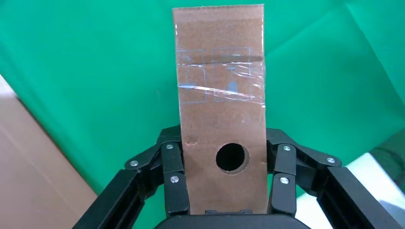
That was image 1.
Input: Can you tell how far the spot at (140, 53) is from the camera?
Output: 35.8 cm
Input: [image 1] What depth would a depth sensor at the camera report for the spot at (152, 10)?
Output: 34.8 cm
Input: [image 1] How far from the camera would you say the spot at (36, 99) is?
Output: 35.6 cm
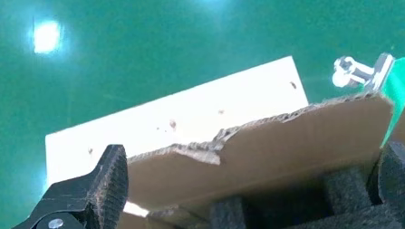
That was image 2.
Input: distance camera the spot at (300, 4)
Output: 54.3 cm
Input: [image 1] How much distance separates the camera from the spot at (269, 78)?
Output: 36.7 cm
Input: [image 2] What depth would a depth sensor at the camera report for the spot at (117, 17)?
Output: 61.9 cm
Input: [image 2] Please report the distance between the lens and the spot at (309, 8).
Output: 53.6 cm
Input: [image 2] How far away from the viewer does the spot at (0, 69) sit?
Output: 64.9 cm
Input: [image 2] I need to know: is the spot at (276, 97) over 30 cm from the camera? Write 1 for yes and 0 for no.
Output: 1
